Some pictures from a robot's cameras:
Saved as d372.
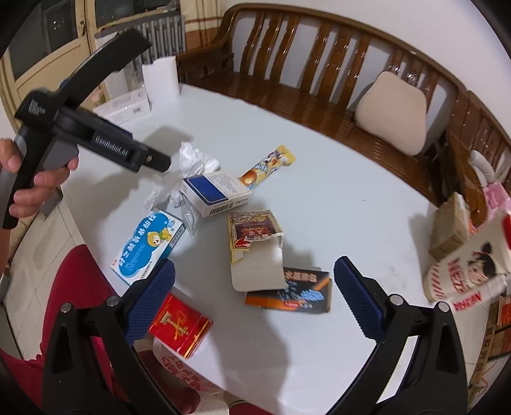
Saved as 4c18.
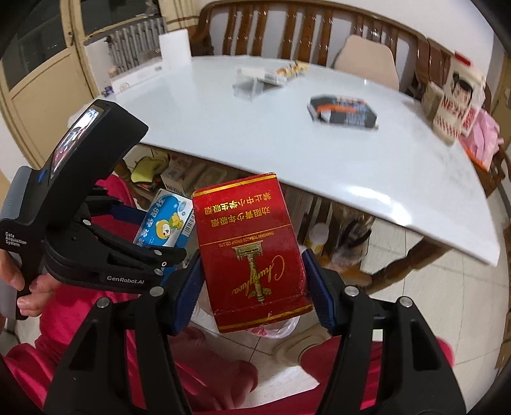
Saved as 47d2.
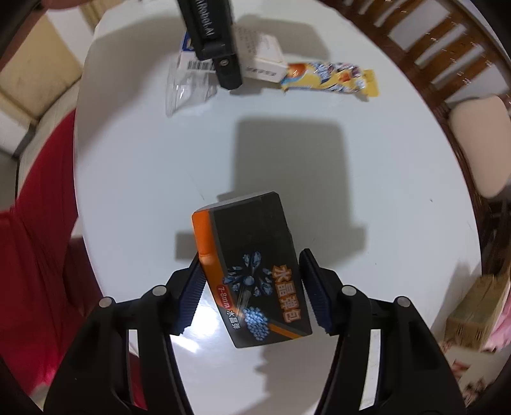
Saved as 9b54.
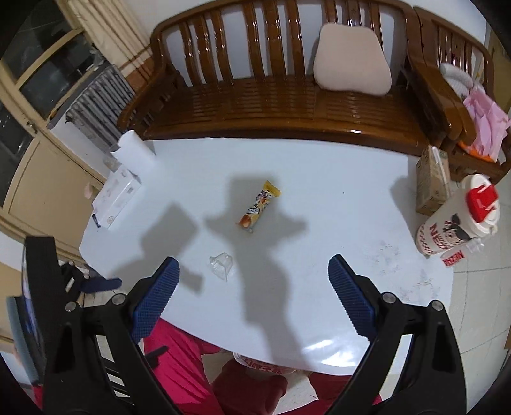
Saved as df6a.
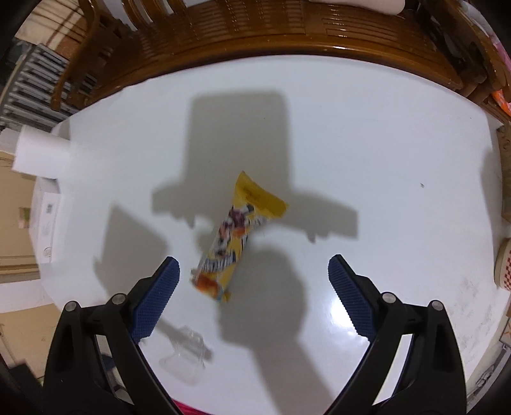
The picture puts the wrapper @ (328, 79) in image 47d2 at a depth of 150mm.
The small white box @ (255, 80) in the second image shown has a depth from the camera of 272mm.
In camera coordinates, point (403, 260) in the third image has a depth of 148mm.
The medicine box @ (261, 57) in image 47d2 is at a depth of 120mm.
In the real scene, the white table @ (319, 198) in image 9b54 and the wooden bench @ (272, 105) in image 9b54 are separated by 696mm, point to point.
